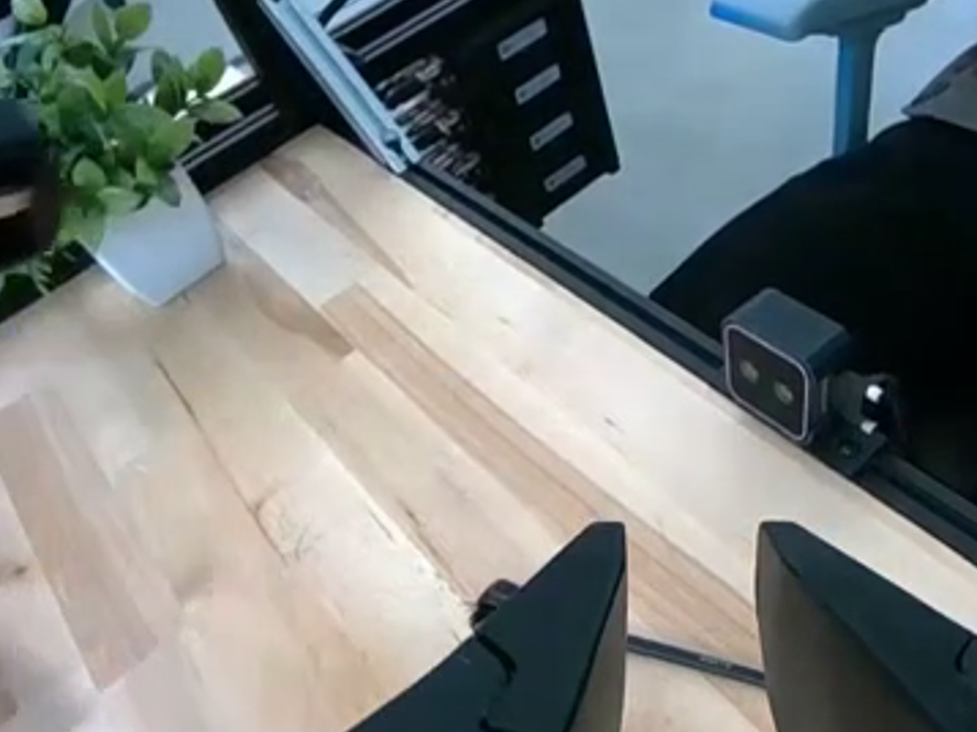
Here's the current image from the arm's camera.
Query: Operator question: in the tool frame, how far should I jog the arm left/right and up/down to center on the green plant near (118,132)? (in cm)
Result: 25.2 cm to the left and 3.3 cm up.
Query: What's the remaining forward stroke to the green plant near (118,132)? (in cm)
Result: 34.8 cm.
